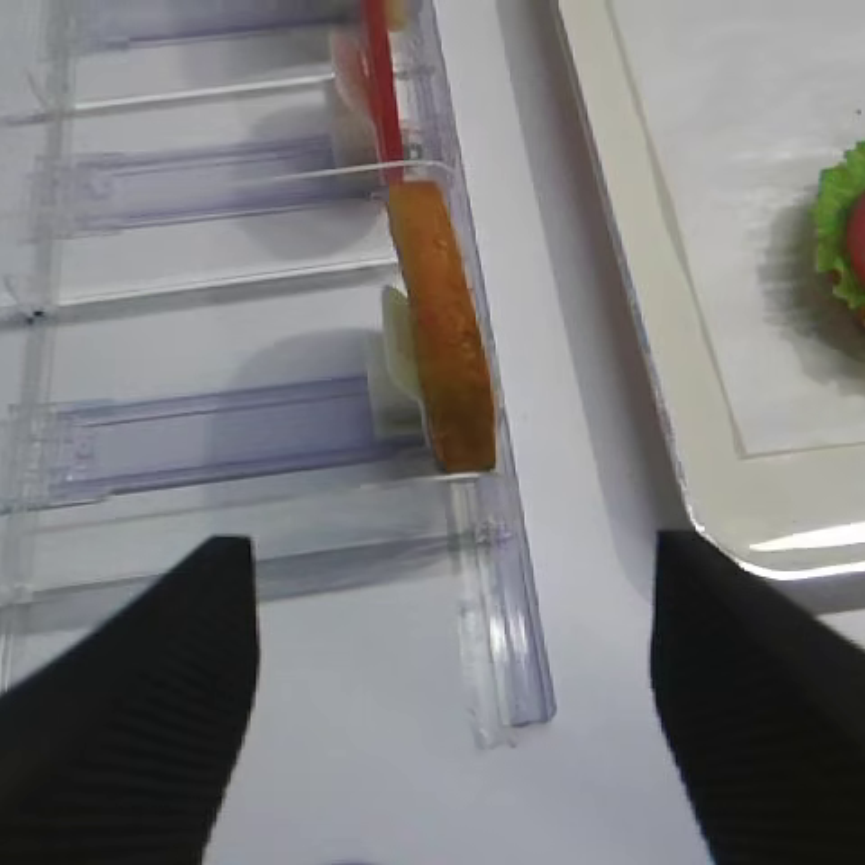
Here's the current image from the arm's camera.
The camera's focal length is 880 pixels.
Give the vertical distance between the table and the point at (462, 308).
Around 3.8 inches
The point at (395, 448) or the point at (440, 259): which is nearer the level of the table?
The point at (395, 448)
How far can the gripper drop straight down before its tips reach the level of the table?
Around 7.2 inches
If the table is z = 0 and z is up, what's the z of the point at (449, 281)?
Around 3.8 inches
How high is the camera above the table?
Around 11.9 inches
